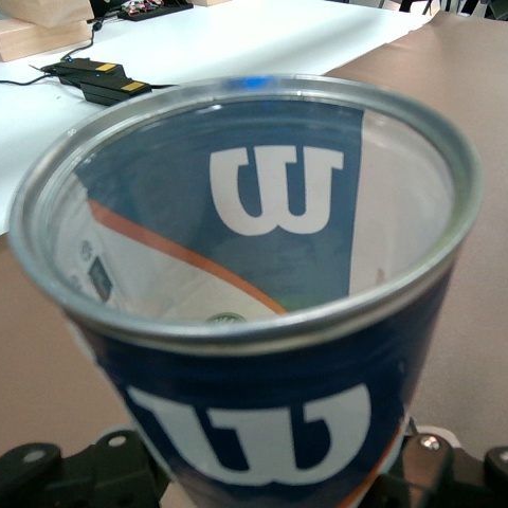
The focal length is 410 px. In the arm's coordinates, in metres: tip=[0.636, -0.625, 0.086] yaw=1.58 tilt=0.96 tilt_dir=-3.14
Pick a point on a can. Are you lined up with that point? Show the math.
Can: at (247, 240)
Where the gripper would land, going straight down: (284, 413)
Error right in the picture ≈ -0.012 m
Error up in the picture ≈ 0.033 m
Picture right, in the arm's axes = (cos(yaw), sin(yaw)) = (cos(1.58), sin(1.58)) = (-0.009, 1.000)
Picture up, in the arm's axes = (-sin(yaw), cos(yaw)) = (-1.000, -0.009)
Move = error right × picture right + error up × picture up = -0.012 × (-0.009, 1.000) + 0.033 × (-1.000, -0.009) = (-0.033, -0.012) m
Goal = tip + move = (0.636, -0.625) + (-0.033, -0.012) = (0.603, -0.637) m
Distance to move = √((-0.033)² + (-0.012)²) = 0.035 m
Lined up (within 0.02 m)? 0.035 ≥ 0.02, so no
